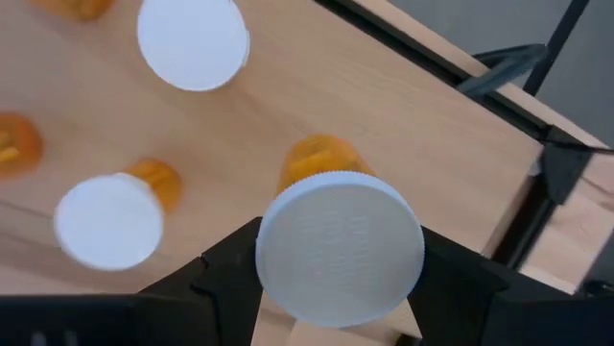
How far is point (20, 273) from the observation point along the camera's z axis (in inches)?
9.74

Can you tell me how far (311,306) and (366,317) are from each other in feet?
0.051

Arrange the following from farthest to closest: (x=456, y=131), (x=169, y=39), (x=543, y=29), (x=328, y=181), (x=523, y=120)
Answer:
(x=543, y=29) → (x=523, y=120) → (x=456, y=131) → (x=169, y=39) → (x=328, y=181)

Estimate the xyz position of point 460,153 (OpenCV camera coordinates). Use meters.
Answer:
(0.124, -0.018, 0.246)

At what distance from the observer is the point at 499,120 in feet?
0.807

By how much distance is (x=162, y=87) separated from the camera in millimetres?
197

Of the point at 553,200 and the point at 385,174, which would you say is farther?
the point at 553,200

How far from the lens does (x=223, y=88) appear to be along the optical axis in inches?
8.04

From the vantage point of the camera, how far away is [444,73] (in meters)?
0.256

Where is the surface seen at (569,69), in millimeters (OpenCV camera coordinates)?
(1095, -438, 1270)

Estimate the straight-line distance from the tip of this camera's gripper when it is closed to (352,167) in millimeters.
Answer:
30

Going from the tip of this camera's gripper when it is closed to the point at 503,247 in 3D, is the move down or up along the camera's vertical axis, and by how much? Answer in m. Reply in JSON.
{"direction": "down", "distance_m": 0.057}

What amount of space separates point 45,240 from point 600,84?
186.8cm

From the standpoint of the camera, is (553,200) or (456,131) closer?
(456,131)

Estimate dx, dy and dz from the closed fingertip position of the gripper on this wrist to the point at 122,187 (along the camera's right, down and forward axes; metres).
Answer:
(-0.096, -0.013, 0.034)

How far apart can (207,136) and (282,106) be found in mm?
55

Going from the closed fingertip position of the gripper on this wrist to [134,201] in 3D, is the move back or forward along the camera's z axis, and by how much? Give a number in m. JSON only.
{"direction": "forward", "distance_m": 0.036}

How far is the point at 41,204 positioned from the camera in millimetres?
201

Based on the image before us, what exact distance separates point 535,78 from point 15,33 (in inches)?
62.17

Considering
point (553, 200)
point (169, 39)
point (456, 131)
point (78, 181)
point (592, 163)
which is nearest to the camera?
point (169, 39)

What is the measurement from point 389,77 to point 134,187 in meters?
0.179

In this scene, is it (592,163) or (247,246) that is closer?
(247,246)

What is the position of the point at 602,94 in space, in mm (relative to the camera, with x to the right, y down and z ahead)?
(1279, -348, 1322)

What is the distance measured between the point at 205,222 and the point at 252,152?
6.1 centimetres

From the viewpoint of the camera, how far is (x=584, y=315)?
0.134ft

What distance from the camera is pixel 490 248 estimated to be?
0.326 metres

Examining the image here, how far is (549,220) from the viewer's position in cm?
31.4
